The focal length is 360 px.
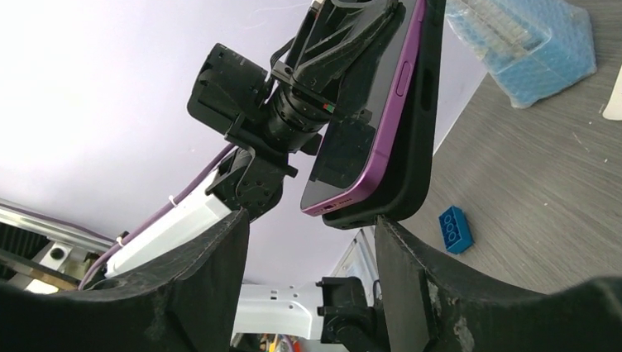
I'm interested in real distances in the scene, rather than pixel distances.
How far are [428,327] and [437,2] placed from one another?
0.468 ft

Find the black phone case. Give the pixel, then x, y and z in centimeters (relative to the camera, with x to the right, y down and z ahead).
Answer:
[424, 121], at (4.4, -2.1, 13.9)

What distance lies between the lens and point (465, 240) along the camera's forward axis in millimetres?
478

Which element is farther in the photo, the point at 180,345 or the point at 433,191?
the point at 433,191

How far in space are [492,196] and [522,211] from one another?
0.194 feet

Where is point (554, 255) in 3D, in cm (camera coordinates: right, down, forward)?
(25.8, 8.5, 36.9)

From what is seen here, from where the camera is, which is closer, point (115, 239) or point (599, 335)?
point (599, 335)

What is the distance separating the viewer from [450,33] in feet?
2.156

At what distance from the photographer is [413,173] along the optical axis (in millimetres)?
133

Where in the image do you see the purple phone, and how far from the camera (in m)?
(353, 146), 0.156 m

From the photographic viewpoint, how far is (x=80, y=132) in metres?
0.683

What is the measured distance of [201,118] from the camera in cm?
33.9

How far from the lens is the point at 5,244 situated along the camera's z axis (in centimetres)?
75.7

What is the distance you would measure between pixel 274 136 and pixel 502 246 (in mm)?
315

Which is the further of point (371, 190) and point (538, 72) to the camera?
point (538, 72)

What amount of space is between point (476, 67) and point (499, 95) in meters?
0.151

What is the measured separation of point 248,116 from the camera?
0.331 metres

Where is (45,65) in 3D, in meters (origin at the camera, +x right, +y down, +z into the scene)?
(-0.464, -0.193, 0.630)

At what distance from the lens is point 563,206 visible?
15.07 inches
